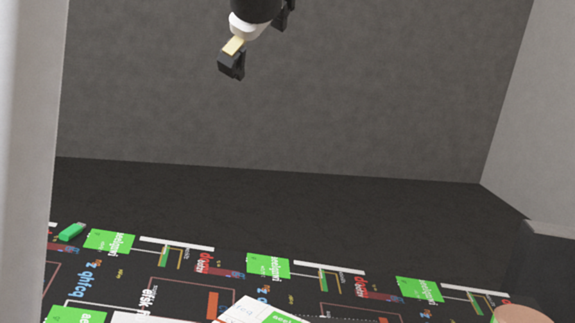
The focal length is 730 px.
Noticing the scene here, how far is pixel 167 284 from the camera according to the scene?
925 mm

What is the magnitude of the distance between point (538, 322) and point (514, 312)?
3.1cm

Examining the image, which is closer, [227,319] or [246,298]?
[227,319]

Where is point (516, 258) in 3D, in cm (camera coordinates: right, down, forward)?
(68.7, 29.2, 218.0)

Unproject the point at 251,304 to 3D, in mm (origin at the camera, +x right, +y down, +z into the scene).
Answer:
(-39, 156, 792)

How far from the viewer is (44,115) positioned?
1.382 ft

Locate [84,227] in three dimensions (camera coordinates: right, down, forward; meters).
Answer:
(-0.285, 0.093, 1.020)

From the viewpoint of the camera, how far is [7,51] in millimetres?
393

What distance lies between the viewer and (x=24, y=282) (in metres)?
0.45

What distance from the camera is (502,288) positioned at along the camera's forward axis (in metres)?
2.24

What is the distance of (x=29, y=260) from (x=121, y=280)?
47.3 centimetres

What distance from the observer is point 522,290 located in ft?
7.08

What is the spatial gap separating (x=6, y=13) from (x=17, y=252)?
0.15 m

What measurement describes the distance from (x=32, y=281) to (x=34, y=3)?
0.18 metres

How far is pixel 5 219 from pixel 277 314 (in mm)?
410

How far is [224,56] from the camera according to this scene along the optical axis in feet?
2.74

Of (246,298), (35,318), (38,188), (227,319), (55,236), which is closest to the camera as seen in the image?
(38,188)

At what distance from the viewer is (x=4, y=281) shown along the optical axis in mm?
442

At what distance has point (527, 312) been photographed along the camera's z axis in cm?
96.8

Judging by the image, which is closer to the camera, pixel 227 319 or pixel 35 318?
pixel 35 318

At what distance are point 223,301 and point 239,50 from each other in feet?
1.03

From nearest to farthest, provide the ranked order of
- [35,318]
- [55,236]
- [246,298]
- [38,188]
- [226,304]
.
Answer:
1. [38,188]
2. [35,318]
3. [246,298]
4. [226,304]
5. [55,236]
